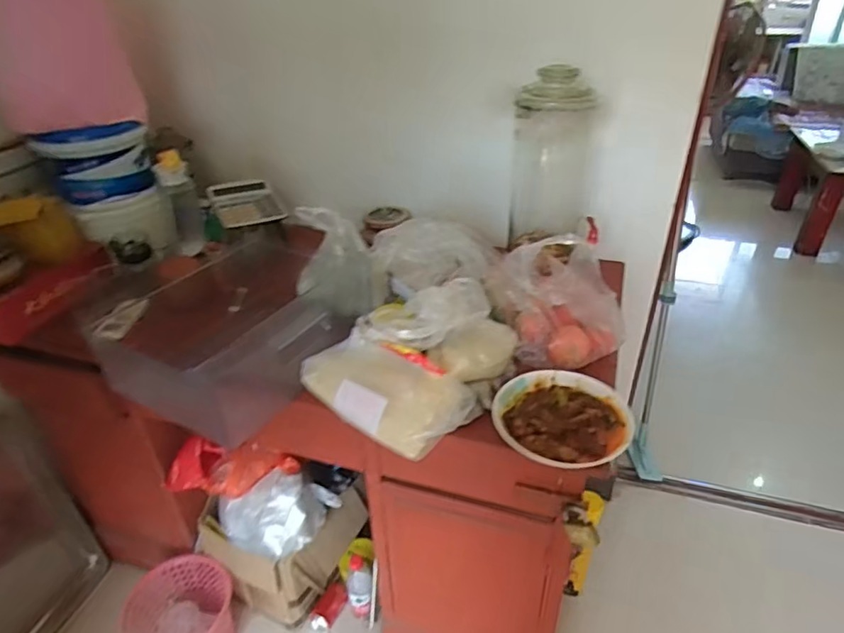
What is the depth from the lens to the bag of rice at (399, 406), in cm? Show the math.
Opposite edges: (309, 357), (454, 430)
True size across the view: about 26.1 cm
Size in the image = sqrt((454 - 309)^2 + (430 - 357)^2) = 162 px
Focal length: about 550 px
Distance from the camera = focal length * true size / size in the image = 550 * 26.1 / 162 = 88.6 cm
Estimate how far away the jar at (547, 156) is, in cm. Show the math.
Opposite edges: (558, 64), (549, 236)
True size across the view: about 35.6 cm
Size in the image = sqrt((558 - 549)^2 + (236 - 64)^2) = 172 px
Distance from the camera = focal length * true size / size in the image = 550 * 35.6 / 172 = 113.8 cm
